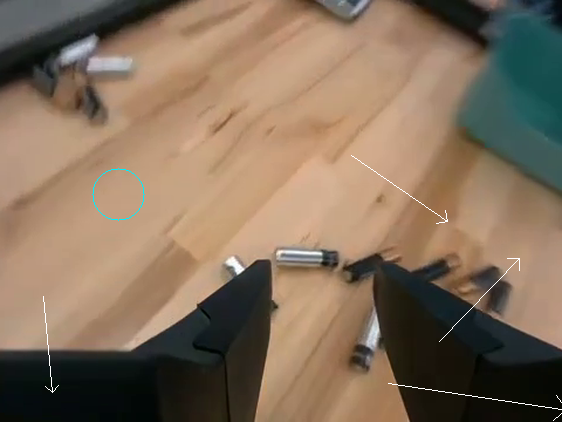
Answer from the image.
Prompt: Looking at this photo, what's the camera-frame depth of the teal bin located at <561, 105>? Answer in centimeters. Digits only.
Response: 45.5

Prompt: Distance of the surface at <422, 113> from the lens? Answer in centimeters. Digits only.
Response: 41.7

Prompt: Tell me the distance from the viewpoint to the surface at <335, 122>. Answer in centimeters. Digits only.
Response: 38.0

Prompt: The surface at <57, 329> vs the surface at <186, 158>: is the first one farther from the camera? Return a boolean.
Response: false

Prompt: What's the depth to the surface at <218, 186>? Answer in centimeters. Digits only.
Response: 31.5

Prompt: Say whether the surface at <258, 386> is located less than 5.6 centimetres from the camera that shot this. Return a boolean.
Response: false

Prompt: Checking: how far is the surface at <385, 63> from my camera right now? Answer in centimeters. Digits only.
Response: 44.8

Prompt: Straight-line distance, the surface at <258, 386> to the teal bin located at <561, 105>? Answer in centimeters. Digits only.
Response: 53.6

